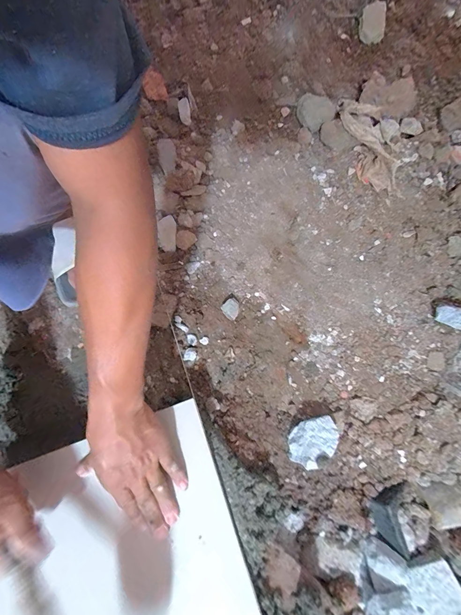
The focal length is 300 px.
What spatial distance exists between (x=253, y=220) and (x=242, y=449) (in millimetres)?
369

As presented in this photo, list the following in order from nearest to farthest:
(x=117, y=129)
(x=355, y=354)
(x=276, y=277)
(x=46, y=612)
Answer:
1. (x=117, y=129)
2. (x=46, y=612)
3. (x=355, y=354)
4. (x=276, y=277)

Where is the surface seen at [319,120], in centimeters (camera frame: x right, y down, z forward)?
(16.9, -35.3, 56.1)

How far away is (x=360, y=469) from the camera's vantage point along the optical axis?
412mm

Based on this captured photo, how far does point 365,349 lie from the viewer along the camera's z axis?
1.483 ft

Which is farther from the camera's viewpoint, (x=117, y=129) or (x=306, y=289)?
(x=306, y=289)

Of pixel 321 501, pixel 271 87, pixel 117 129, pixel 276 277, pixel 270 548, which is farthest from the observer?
pixel 271 87

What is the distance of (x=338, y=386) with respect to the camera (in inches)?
17.55

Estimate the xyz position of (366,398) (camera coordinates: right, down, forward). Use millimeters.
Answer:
(198, 133, 431)

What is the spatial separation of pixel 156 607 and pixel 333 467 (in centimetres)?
26.1

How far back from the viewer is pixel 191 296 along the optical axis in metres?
0.499

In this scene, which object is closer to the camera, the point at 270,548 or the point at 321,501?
the point at 270,548

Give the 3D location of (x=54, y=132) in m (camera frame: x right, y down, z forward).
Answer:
(-0.103, -0.103, 0.174)

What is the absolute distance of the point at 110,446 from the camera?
0.309m

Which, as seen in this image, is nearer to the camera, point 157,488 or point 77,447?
point 157,488

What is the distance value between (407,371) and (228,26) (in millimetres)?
814

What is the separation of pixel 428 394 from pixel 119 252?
445 millimetres

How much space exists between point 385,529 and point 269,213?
497mm

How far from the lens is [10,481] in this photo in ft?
1.014

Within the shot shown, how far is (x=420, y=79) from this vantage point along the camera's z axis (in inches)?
24.45

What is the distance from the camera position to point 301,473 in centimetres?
41.4

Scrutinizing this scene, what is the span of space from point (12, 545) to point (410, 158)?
75.8 cm

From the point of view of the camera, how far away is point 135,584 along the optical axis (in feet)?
1.048
